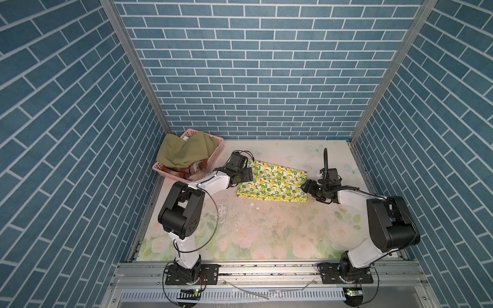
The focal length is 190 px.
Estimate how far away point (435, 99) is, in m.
0.699
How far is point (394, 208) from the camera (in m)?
0.520
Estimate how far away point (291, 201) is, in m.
0.960
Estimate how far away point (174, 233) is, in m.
0.526
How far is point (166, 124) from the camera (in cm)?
115.5
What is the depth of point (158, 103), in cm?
105.4
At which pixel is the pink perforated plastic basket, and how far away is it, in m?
(156, 167), 1.020 m
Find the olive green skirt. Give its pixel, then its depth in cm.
(173, 151), 108.8 cm
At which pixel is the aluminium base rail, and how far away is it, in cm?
(280, 285), 73.0 cm
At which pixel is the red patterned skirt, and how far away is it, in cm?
(198, 167), 94.1 cm
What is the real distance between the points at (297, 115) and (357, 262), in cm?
78.9
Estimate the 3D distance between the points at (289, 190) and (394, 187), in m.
0.499
